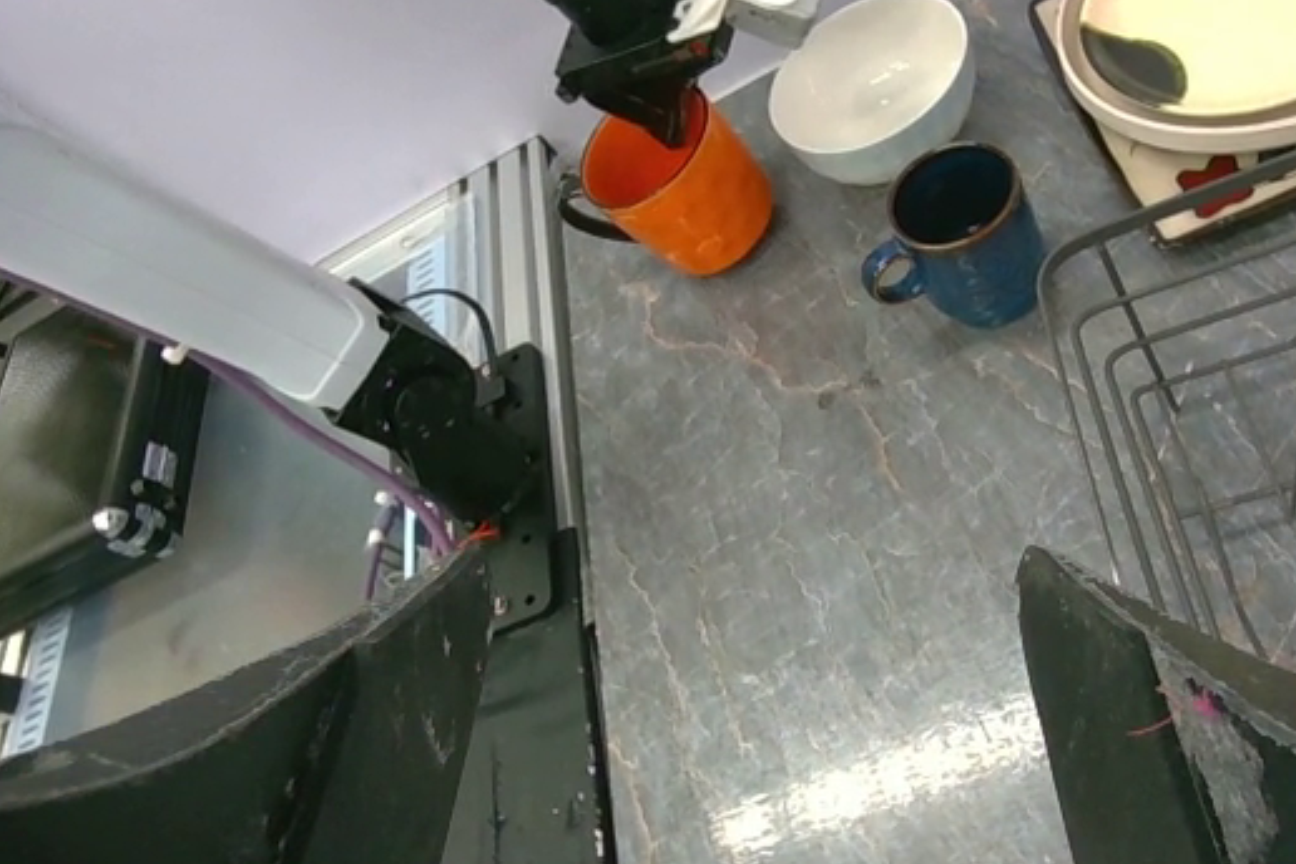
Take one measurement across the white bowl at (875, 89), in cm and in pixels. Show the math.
Physical span ≈ 11.3 cm
Edge pixels: (789, 145), (965, 28)
Span in the image = √((965 − 789)² + (145 − 28)²) = 211 px
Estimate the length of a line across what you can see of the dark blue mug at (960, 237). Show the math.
Physical span ≈ 8.2 cm
Edge pixels: (942, 312), (984, 147)
Span in the image = √((984 − 942)² + (312 − 147)²) = 170 px
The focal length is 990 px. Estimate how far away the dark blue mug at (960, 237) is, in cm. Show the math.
Distance = focal length × physical span / span in the image = 990 × 8.2 / 170 = 47.8 cm
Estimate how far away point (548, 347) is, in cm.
65.6
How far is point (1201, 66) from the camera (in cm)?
49.1
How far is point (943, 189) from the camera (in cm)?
49.0
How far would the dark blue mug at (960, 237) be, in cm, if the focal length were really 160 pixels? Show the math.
Distance = focal length × physical span / span in the image = 160 × 8.2 / 170 = 7.7 cm
